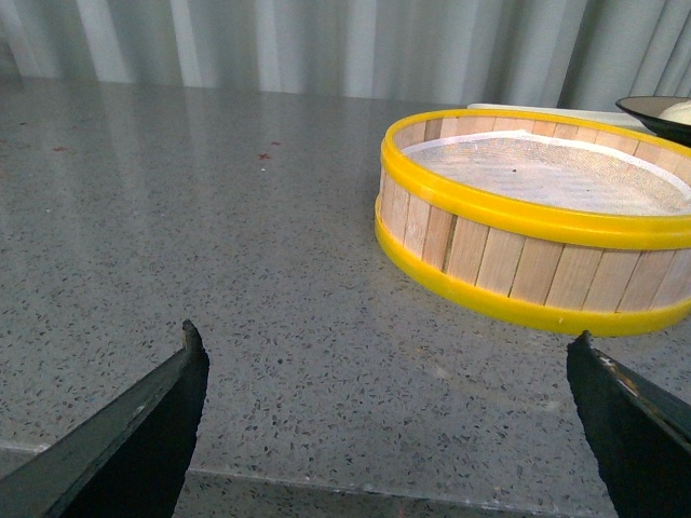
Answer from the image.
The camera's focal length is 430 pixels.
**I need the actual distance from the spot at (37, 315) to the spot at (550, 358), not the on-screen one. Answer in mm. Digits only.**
260

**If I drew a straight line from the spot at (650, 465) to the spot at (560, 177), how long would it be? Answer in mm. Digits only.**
318

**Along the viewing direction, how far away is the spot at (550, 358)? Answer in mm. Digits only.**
210

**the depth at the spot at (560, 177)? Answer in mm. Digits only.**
349

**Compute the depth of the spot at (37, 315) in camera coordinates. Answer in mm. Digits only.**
220

